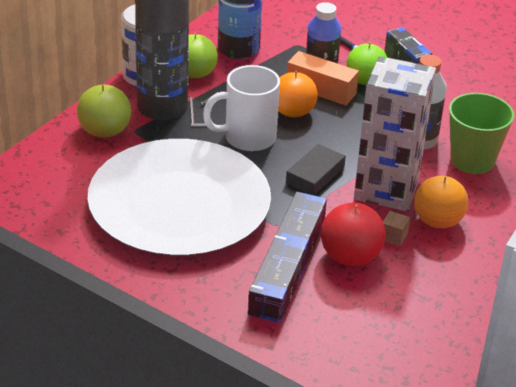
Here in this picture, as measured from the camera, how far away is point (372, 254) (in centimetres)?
162.8

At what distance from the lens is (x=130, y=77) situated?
1.95 m

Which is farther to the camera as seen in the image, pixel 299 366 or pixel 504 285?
pixel 299 366

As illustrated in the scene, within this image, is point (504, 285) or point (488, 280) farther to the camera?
point (488, 280)

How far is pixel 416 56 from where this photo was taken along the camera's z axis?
1936 mm

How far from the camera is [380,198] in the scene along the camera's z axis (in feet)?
5.74

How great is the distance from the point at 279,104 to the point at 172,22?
0.20 m

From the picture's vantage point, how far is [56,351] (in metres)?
1.45

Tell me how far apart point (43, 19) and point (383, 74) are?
68.0 cm

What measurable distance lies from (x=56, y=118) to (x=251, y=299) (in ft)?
1.61

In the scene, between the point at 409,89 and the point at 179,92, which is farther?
the point at 179,92

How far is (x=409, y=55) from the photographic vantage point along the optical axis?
1946mm

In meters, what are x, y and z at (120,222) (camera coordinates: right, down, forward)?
(-0.181, 0.039, 1.690)

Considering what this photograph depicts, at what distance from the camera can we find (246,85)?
185.5cm

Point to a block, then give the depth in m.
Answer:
[326,76], 1.927 m

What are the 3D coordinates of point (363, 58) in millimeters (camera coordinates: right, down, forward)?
(159, -204, 1945)

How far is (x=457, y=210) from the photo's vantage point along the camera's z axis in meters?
1.69

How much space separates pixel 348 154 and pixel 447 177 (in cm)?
18.6
